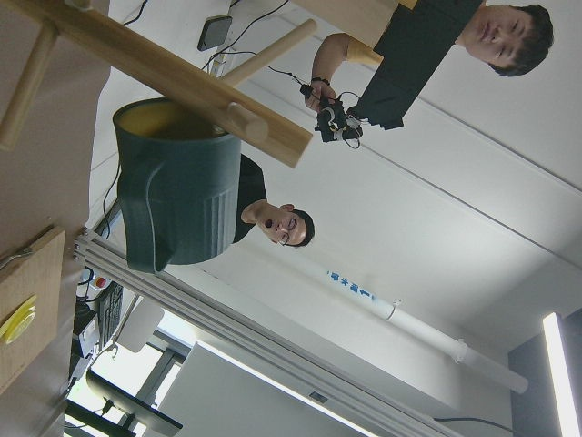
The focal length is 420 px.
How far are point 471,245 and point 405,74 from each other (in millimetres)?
2064

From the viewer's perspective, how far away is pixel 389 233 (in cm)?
291.7

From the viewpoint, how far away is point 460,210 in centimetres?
268.1

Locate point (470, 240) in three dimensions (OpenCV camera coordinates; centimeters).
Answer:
(117.5, 13.0, 277.5)

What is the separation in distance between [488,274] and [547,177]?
2.566ft

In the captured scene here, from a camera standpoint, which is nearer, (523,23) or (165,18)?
(165,18)

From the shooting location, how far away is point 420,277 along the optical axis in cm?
304.3

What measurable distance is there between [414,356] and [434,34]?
7.949 ft

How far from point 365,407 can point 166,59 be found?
0.68 metres

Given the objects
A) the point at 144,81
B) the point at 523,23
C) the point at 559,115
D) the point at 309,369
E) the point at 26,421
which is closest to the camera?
the point at 144,81

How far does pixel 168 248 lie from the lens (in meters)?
0.28

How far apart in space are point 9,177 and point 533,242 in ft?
9.39

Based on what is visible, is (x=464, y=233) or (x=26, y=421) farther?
(x=464, y=233)

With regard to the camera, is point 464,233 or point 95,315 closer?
point 95,315

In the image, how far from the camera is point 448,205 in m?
2.68

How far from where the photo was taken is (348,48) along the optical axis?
1465mm

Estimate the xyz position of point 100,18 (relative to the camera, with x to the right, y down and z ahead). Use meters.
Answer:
(-0.111, -0.117, 0.245)

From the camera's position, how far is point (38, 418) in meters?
1.09

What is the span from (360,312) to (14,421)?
7.603 ft

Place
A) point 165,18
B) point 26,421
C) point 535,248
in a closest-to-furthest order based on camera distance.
1. point 165,18
2. point 26,421
3. point 535,248

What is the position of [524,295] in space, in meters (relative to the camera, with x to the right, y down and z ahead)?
(1.595, 0.510, 2.895)

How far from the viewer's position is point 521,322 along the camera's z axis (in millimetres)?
3025

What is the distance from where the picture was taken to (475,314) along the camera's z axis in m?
3.09
